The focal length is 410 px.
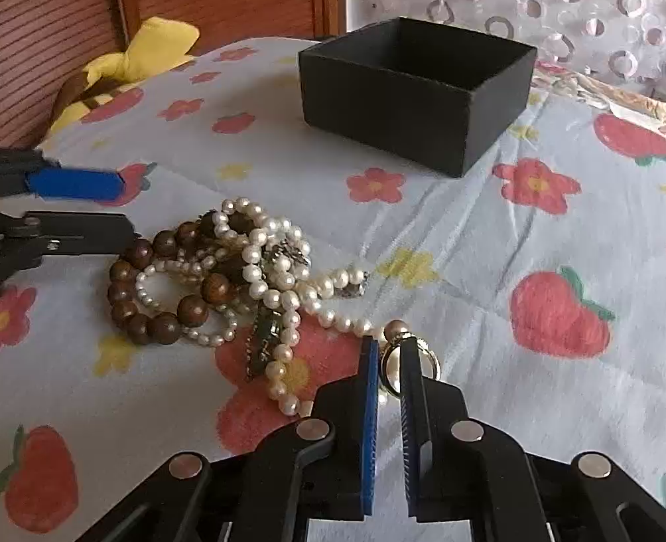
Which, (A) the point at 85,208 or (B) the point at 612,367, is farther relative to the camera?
(A) the point at 85,208

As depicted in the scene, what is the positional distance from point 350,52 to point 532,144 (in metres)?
0.150

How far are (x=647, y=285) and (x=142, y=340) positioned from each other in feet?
0.777

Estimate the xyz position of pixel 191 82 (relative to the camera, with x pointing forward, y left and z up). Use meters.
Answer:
(0.382, 0.156, 0.195)

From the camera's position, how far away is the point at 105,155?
291mm

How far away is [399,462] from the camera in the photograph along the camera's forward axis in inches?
4.89

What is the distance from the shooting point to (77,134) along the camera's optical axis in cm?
33.2

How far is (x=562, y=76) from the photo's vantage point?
40.20 inches

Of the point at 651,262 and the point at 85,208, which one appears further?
the point at 85,208

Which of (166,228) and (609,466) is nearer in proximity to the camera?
(609,466)

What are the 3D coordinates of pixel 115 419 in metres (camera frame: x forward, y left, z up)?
(0.141, 0.090, -0.060)

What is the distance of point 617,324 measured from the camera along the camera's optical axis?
0.147 m

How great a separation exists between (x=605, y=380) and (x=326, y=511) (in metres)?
0.125

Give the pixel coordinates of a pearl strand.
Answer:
(325,293)

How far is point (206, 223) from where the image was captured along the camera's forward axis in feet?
0.622

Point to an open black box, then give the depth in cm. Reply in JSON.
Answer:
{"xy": [418, 93], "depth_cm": 20.5}

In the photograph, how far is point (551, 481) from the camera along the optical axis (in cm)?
6.6

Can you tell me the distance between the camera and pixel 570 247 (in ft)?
0.593

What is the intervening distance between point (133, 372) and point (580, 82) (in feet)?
4.351
